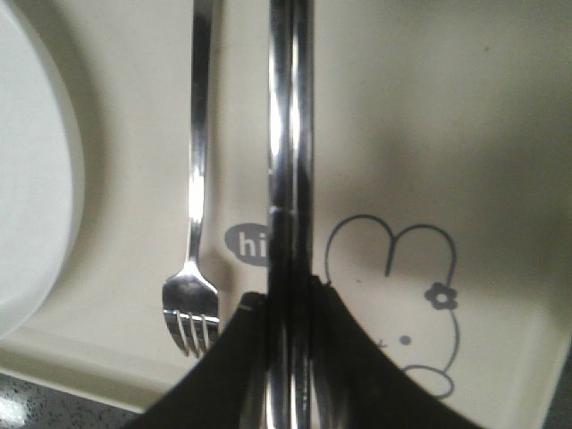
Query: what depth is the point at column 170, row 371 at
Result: approximately 20.5 centimeters
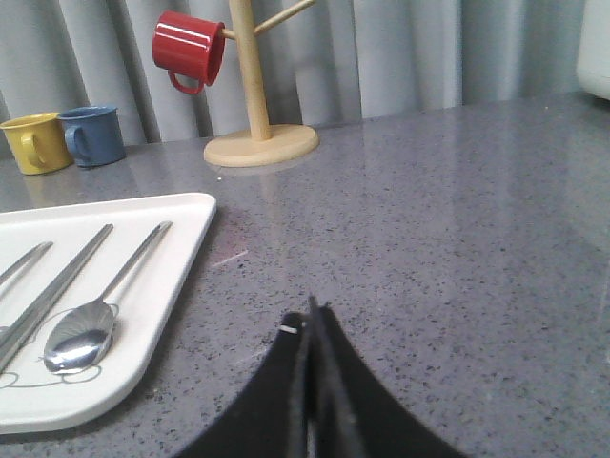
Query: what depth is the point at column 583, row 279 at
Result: approximately 27.3 centimeters
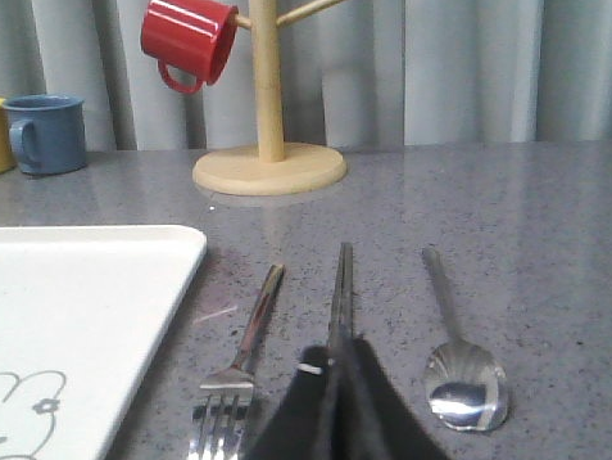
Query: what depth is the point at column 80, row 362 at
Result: approximately 31.9 centimeters
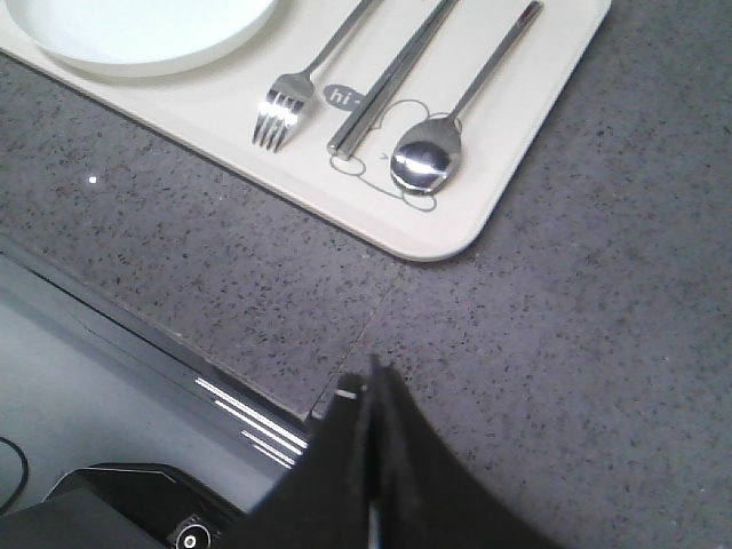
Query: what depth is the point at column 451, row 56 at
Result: approximately 36.8 centimeters
